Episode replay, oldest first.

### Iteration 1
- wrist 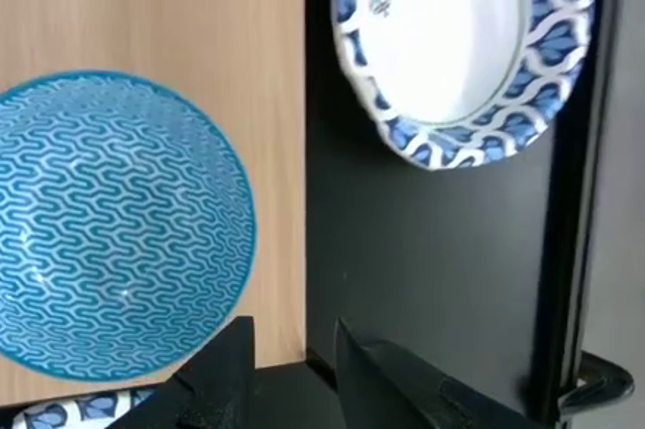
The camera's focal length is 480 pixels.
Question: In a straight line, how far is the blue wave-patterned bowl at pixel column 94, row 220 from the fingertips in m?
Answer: Approx. 0.104 meters


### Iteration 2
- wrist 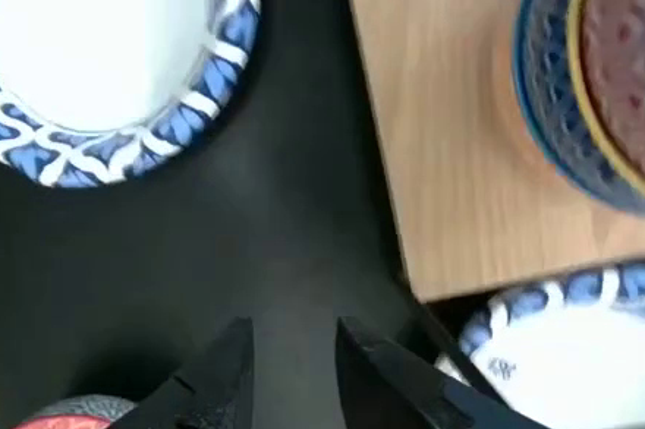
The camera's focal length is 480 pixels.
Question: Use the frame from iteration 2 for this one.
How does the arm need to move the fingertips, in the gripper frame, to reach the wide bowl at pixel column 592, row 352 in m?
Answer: 0.171 meters to the right, 0.082 meters down and 0.129 meters forward

